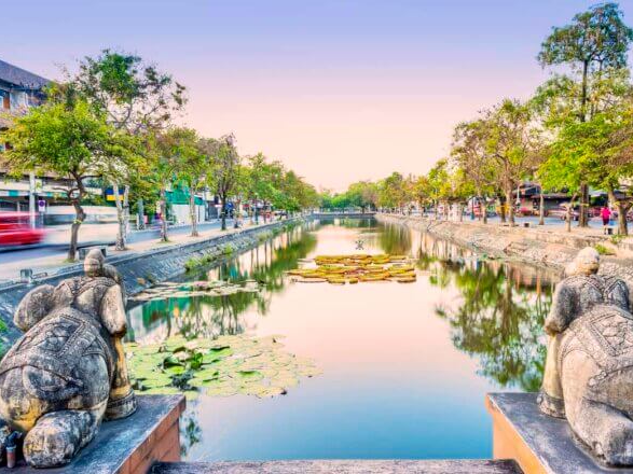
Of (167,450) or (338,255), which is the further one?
(338,255)

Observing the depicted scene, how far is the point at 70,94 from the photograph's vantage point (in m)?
19.5

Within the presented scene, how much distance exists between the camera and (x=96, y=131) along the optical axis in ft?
50.0

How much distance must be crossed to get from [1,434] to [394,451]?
4861 millimetres

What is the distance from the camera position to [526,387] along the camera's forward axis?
8.19m

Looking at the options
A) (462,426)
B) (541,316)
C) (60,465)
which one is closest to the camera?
(60,465)

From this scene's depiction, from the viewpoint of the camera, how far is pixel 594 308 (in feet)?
11.5

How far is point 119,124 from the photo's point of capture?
2062 cm

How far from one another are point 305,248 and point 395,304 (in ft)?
62.1

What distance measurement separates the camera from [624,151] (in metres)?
16.1

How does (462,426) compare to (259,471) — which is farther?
(462,426)

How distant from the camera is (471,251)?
29740 mm

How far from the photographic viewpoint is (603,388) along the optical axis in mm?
3071

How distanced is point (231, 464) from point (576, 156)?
21042 mm

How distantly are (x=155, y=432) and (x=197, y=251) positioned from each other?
848 inches

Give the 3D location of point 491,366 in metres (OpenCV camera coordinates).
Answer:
(3.59, 2.67, 9.34)

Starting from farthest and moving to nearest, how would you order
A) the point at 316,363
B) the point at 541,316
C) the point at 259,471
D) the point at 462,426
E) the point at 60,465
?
1. the point at 541,316
2. the point at 316,363
3. the point at 462,426
4. the point at 259,471
5. the point at 60,465

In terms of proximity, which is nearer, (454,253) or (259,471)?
(259,471)

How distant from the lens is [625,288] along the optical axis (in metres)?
3.59

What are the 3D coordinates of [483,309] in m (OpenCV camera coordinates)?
(5.19, 2.26, 14.11)

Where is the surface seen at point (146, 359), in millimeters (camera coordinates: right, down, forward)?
(-3424, 2468, 9472)

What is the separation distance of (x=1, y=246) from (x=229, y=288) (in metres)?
10.6

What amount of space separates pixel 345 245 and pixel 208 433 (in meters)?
29.2
